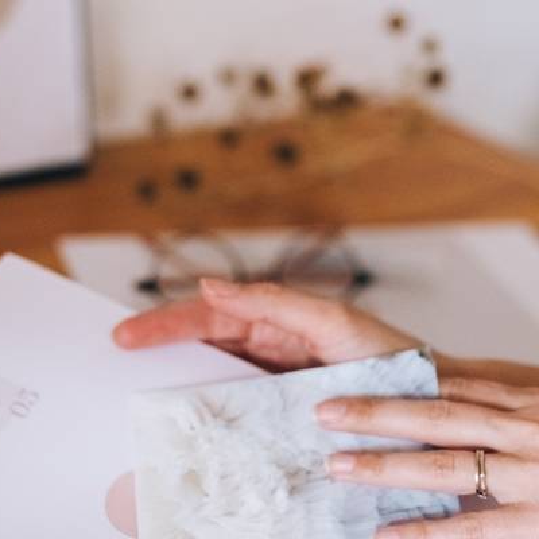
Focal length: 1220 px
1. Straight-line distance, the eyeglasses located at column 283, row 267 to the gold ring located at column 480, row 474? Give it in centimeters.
21.7 cm
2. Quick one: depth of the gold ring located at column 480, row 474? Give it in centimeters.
49.5 cm
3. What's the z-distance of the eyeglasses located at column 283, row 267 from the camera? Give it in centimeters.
68.2 cm
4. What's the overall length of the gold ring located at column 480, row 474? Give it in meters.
0.020 m
